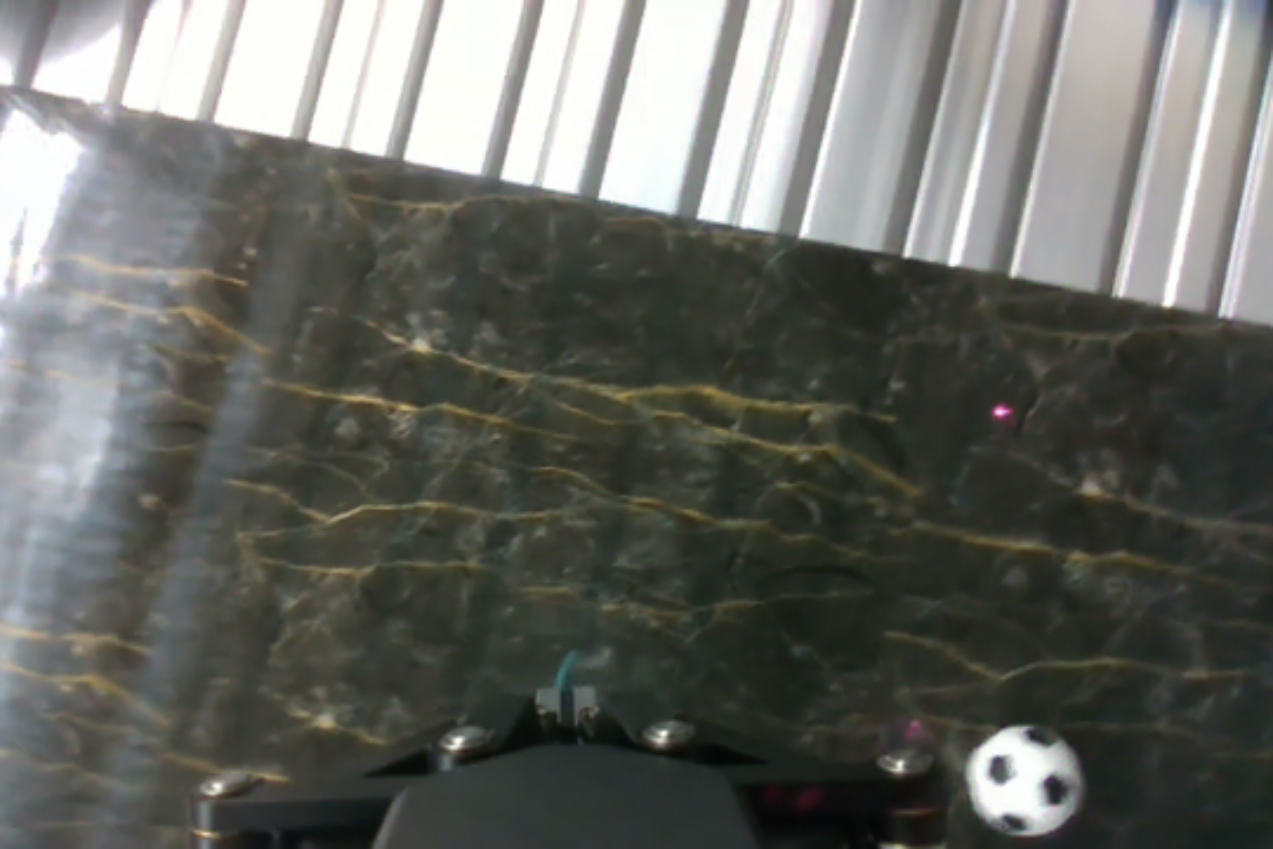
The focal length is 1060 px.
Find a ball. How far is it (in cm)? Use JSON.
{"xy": [1021, 765], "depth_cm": 38.7}
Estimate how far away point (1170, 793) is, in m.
0.390
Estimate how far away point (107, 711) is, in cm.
39.5
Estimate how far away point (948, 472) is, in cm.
39.8
